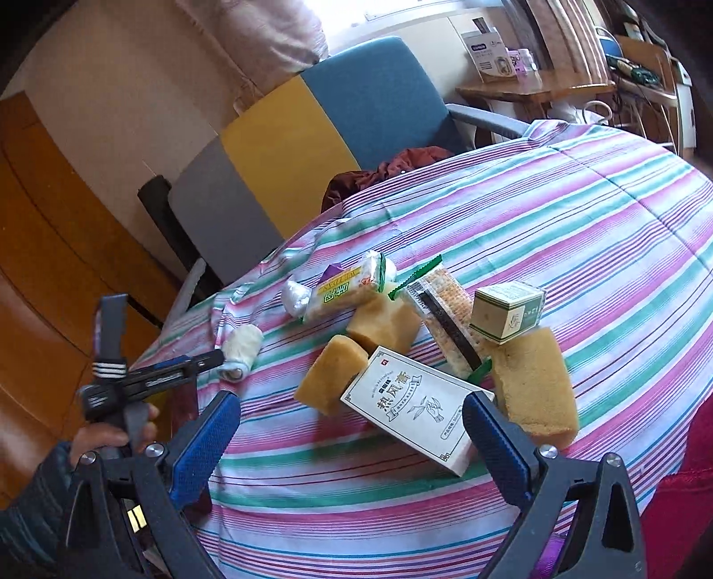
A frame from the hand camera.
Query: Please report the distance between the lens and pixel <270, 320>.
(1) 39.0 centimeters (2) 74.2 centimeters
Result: 1
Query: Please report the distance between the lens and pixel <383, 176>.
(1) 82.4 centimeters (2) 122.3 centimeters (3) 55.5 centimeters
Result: 3
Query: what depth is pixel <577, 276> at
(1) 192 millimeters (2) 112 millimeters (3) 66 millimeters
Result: 1
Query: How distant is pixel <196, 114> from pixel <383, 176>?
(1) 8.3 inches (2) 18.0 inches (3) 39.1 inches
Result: 3
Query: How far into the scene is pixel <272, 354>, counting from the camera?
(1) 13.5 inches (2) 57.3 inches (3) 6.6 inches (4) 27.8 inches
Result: 1
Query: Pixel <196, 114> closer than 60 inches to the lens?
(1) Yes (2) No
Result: 1
